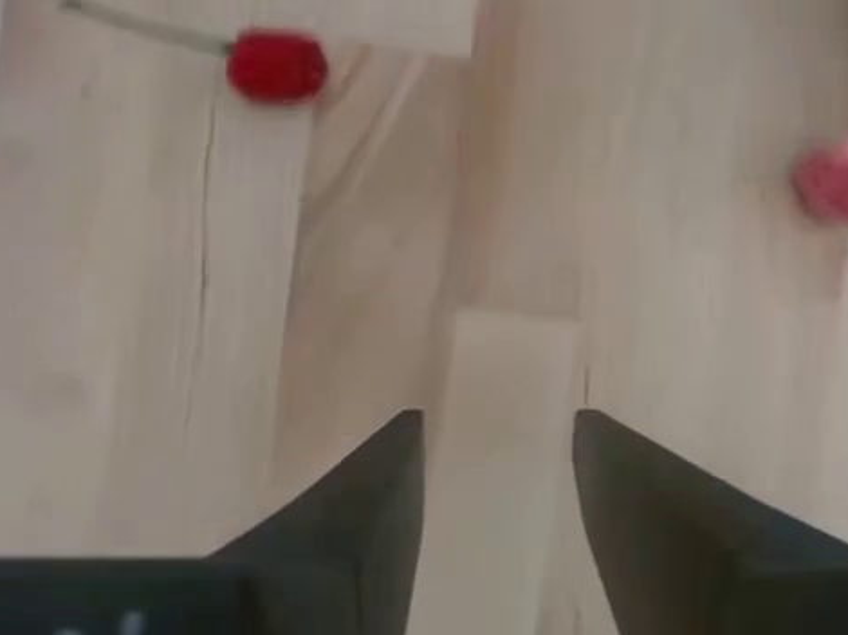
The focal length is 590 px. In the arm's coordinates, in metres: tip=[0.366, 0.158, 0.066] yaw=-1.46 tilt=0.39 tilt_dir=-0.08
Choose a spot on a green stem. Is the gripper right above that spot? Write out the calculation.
Green stem: pixel (168, 31)
Spot straight below the gripper: (467, 394)
Offset right in the image ~ -0.091 m
Offset up in the image ~ 0.110 m
Image right, in the arm's axes = (cos(yaw), sin(yaw)) = (cos(-1.46), sin(-1.46)) = (0.111, -0.994)
Image up, in the arm's axes = (-sin(yaw), cos(yaw)) = (0.994, 0.111)
Move = offset right * image right + offset up * image up = -0.091 * (0.111, -0.994) + 0.110 * (0.994, 0.111) = (0.099, 0.103) m
Target = tip + move = (0.366, 0.158) + (0.099, 0.103) = (0.465, 0.261) m
Length of the move = sqrt(0.099**2 + 0.103**2) = 0.143 m
Lined up (within 0.02 m)? 0.143 >= 0.02, so no
